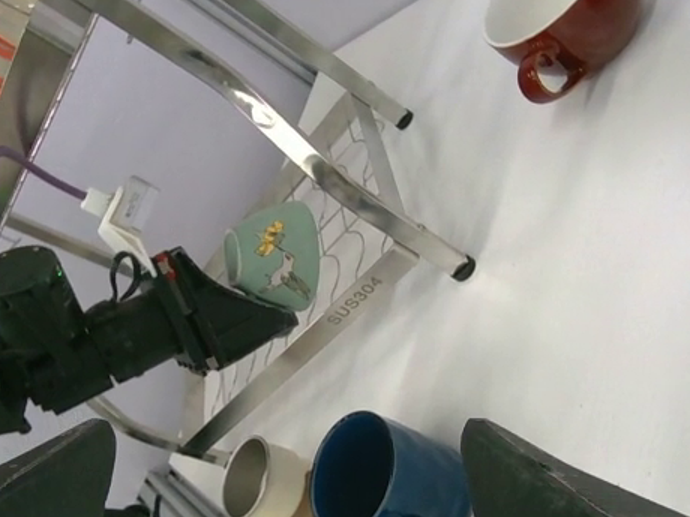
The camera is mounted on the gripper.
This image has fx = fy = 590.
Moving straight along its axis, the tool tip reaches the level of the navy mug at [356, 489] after 12.7 centimeters.
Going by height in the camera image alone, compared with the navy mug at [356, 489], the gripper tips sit higher.
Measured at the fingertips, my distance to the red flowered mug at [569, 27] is 40.8 centimeters.
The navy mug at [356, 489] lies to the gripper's right.
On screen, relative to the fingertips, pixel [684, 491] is lower.
